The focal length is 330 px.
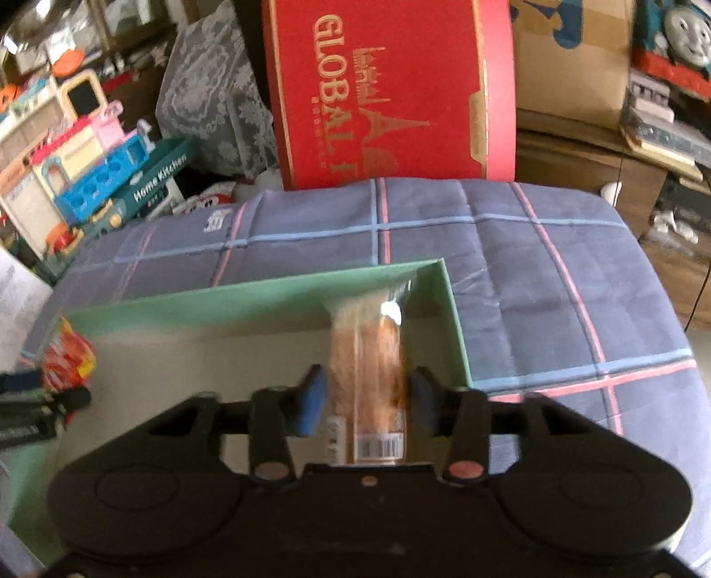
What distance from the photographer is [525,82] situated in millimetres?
382

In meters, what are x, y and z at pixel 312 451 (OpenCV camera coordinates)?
(-0.032, 0.090, 0.173)

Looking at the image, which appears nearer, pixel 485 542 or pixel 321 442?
pixel 485 542

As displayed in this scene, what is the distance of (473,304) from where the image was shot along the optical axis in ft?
0.779

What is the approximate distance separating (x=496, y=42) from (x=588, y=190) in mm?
283

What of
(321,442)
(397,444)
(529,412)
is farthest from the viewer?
(321,442)

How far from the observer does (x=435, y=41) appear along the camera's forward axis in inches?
12.23

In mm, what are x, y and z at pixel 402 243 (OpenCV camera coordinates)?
(31, -45, 292)

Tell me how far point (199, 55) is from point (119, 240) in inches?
27.58

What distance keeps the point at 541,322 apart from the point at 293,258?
220 mm

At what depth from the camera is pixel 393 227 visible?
0.305m

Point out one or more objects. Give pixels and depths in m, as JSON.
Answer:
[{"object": "wrapped cake bar", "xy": [371, 378], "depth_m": 0.132}]

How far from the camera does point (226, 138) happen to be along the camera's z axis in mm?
774

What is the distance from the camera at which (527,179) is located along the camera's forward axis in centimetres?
45.6

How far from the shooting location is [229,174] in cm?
89.0

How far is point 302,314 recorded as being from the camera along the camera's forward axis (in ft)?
0.739

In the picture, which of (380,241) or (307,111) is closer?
(380,241)

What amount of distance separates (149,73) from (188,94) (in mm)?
299
